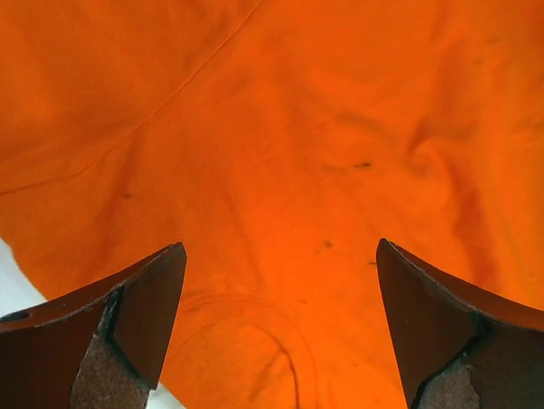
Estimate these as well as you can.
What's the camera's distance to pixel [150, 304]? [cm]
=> I'd say 11.2 centimetres.
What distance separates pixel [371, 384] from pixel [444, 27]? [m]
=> I'd say 0.281 metres.
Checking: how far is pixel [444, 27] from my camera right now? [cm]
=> Maybe 25.1 centimetres.
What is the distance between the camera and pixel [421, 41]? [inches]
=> Depth: 9.7 inches.
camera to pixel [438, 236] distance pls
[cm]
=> 27.9 centimetres from the camera.
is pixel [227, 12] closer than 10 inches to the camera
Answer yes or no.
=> Yes
